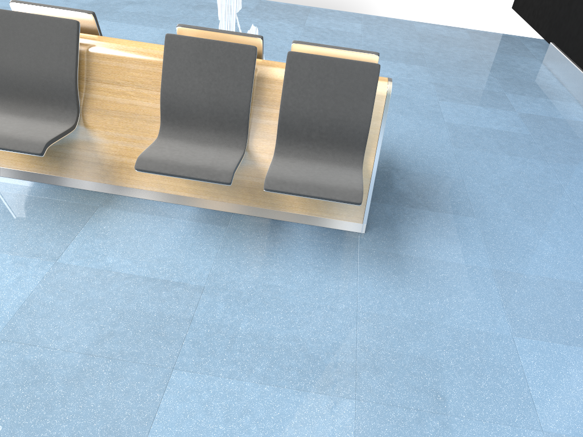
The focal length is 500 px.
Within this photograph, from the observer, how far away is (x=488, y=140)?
13.6ft

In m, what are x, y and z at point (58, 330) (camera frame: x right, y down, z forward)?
(-0.98, 0.47, 2.12)

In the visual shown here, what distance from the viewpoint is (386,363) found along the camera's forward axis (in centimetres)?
216

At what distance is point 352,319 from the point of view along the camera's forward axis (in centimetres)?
235

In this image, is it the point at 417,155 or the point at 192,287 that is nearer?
the point at 192,287

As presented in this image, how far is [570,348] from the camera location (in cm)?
235

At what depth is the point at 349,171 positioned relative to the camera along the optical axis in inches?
106

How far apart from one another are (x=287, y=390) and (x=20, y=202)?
6.11ft

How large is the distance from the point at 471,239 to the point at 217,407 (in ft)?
5.98

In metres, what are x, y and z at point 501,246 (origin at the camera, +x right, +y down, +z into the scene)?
(1.23, 0.16, 2.95)

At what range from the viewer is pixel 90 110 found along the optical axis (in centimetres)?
285

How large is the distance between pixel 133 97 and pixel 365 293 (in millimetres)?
1663

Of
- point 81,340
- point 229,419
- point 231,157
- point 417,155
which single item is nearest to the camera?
point 229,419

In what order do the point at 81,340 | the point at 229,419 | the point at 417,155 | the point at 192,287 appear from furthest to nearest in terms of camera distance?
1. the point at 417,155
2. the point at 192,287
3. the point at 81,340
4. the point at 229,419

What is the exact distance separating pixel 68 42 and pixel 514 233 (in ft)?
9.15

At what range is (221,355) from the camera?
2.10 meters

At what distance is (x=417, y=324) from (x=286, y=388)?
73cm

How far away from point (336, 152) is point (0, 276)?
1.77 meters

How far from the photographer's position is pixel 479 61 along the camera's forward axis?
5.96m

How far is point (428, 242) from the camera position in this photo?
115 inches

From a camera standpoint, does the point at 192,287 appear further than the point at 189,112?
No

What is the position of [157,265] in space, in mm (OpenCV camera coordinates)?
(-666, 233, 2510)

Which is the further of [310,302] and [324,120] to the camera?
[324,120]
